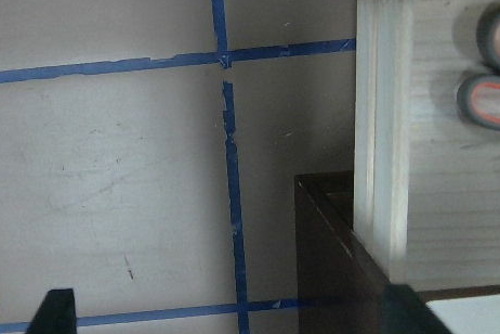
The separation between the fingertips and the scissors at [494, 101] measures 252mm.
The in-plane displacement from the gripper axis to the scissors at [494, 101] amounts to 182mm to the right and 51mm up.
